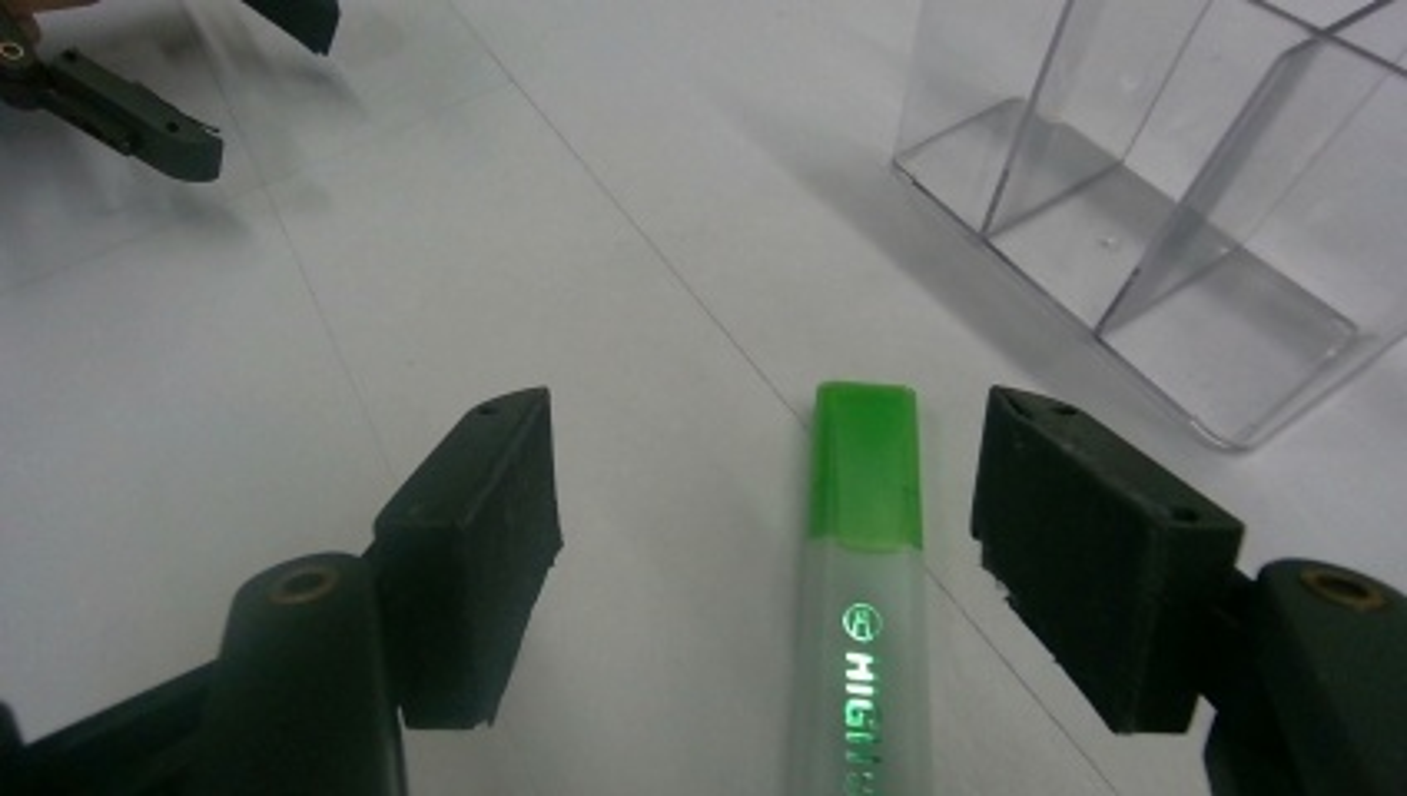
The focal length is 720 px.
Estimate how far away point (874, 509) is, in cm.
15.1
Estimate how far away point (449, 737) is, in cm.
14.6
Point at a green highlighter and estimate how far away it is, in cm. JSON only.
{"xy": [861, 754], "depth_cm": 12.7}
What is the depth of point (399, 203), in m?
0.23
